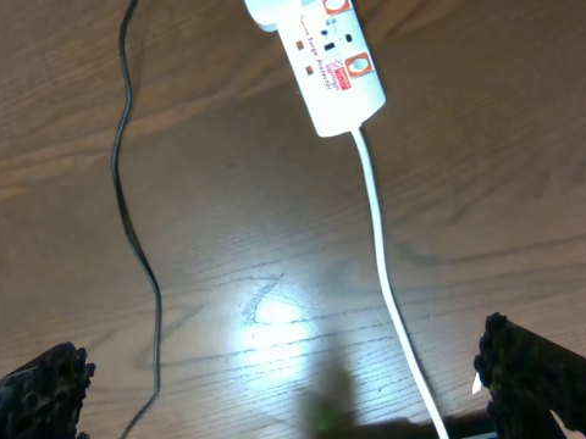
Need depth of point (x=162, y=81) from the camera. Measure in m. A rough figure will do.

0.37 m

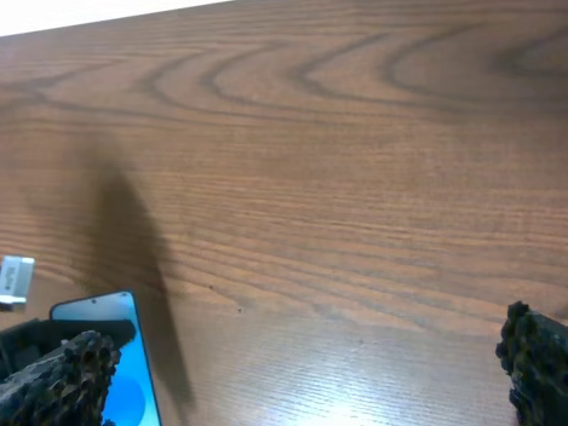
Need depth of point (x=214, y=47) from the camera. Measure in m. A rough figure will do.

0.46 m

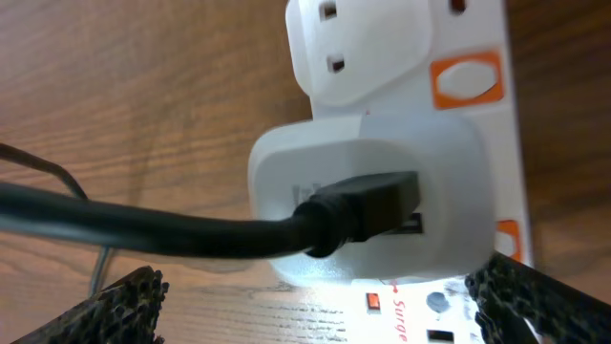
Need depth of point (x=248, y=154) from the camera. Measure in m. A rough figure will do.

0.16 m

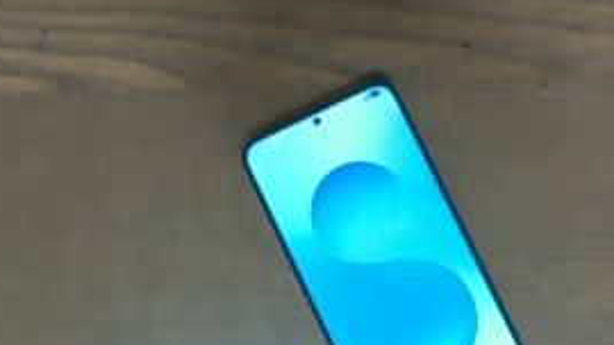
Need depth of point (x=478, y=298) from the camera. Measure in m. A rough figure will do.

0.32 m

